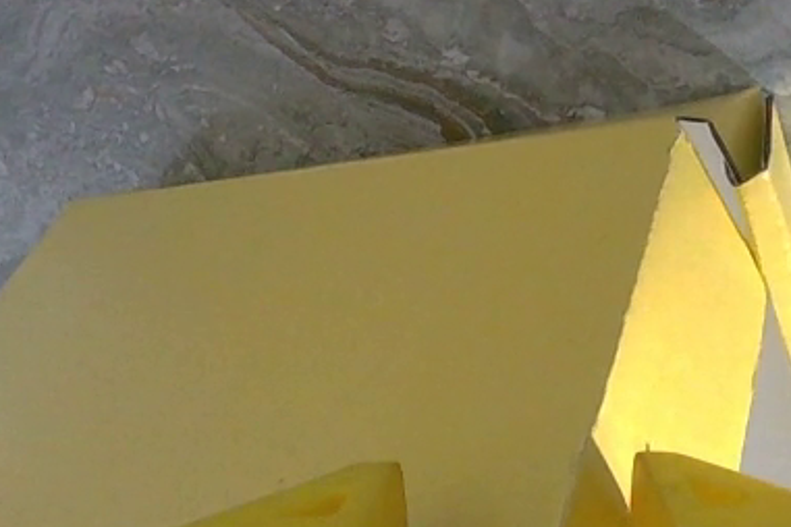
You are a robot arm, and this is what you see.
### The gripper tips — how far from the yellow cardboard near column 511, row 314? Answer in a sentence.
From the fingertips, the distance to the yellow cardboard near column 511, row 314 comes to 2.6 cm.

